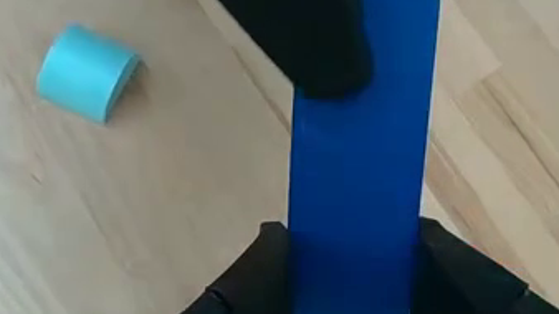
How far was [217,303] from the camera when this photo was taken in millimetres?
71

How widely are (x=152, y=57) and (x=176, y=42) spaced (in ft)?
0.046

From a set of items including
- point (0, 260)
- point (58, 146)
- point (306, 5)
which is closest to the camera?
point (306, 5)

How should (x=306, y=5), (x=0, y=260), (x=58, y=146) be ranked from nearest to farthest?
(x=306, y=5)
(x=0, y=260)
(x=58, y=146)

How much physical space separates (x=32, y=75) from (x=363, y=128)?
7.16 inches

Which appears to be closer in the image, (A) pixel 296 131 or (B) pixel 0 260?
(A) pixel 296 131

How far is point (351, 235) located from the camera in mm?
98

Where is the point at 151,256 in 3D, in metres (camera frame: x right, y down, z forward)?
(-0.051, 0.040, 0.216)

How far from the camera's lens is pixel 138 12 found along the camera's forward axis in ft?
0.833

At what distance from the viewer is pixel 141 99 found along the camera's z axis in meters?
0.238

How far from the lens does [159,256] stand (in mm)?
217

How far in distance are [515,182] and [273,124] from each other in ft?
0.441

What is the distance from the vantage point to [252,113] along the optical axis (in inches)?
9.91

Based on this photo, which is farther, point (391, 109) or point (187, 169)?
point (187, 169)

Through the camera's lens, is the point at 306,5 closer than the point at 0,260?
Yes

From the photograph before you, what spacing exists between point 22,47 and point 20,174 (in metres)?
0.058

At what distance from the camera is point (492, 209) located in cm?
27.1

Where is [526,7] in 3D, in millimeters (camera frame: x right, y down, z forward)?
(156, -94, 332)

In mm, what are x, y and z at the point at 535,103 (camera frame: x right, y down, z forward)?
(148, -31, 305)

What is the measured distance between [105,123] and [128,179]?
26 mm

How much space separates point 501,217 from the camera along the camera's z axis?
0.271m

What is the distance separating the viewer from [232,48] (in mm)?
261

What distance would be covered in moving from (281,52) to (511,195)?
8.99 inches
